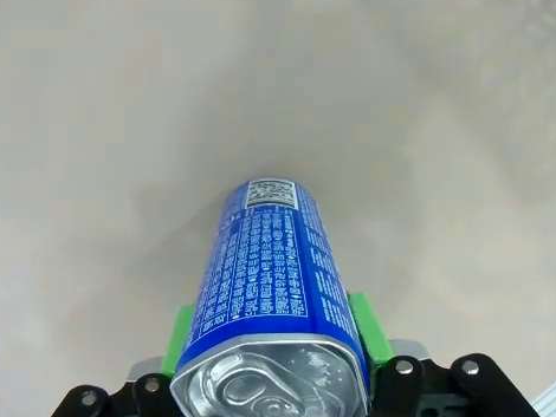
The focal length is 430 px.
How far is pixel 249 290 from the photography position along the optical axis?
112 mm

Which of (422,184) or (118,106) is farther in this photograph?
(422,184)

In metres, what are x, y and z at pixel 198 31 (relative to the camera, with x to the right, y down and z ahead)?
(-0.038, -0.084, 0.190)

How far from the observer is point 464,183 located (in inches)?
8.91

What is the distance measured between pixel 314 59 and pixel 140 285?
0.157 m

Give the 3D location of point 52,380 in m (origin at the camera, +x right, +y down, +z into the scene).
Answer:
(-0.160, 0.127, 0.263)

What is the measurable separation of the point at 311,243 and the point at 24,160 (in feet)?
0.549

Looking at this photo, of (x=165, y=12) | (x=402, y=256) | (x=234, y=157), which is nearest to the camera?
(x=165, y=12)

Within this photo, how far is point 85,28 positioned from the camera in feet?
0.608

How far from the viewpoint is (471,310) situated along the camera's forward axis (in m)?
0.258

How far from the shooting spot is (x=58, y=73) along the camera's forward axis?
19.2 centimetres

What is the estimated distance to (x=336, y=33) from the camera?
195mm

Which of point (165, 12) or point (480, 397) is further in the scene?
point (165, 12)

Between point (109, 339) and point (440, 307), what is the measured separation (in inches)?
8.27

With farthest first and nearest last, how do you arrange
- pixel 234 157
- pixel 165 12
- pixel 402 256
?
1. pixel 402 256
2. pixel 234 157
3. pixel 165 12

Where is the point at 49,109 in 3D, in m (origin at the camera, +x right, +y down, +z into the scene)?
(-0.119, -0.051, 0.198)

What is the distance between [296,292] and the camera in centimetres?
11.0

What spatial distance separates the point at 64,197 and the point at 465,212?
22.6 cm

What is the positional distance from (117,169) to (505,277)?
24.4 centimetres

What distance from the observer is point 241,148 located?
21.2 centimetres

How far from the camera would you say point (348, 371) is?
0.095 m

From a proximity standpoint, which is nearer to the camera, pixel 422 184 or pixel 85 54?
pixel 85 54

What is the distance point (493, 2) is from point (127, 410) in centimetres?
24.1
